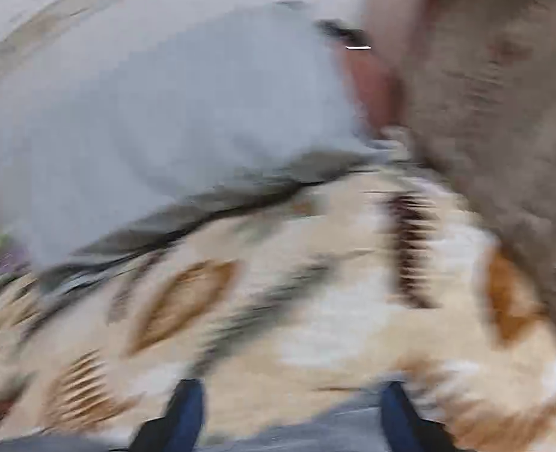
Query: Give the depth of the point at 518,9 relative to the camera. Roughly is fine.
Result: 31cm
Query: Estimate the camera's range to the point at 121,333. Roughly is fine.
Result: 42cm
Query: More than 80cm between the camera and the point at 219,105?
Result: no
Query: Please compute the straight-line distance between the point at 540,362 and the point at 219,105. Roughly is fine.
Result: 53cm
